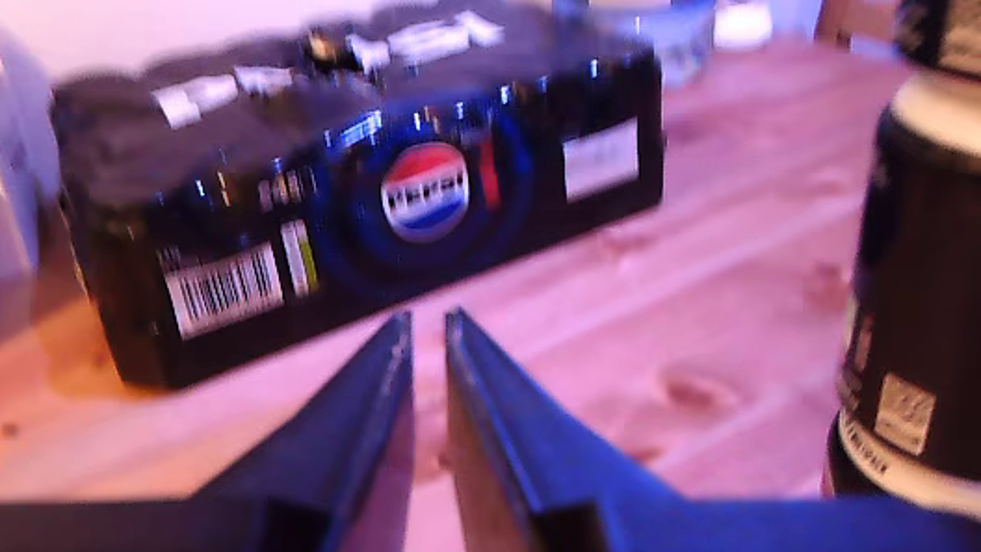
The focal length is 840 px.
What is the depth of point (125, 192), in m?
0.45
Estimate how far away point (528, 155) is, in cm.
53.5
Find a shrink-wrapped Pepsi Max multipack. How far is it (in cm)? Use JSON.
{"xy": [268, 190], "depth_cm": 46.3}
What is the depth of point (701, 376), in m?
0.45
